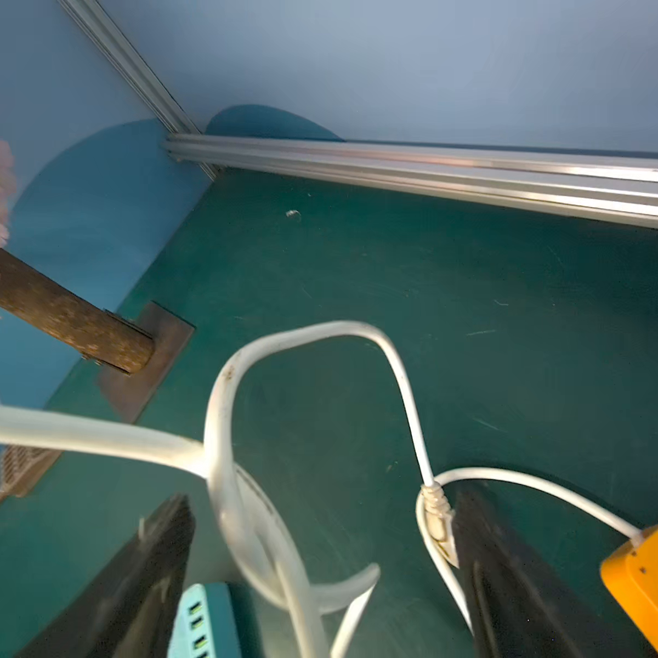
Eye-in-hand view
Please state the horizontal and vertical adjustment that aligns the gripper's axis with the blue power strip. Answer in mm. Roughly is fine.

left by 92, down by 262

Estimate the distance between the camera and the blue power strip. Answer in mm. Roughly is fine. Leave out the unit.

298

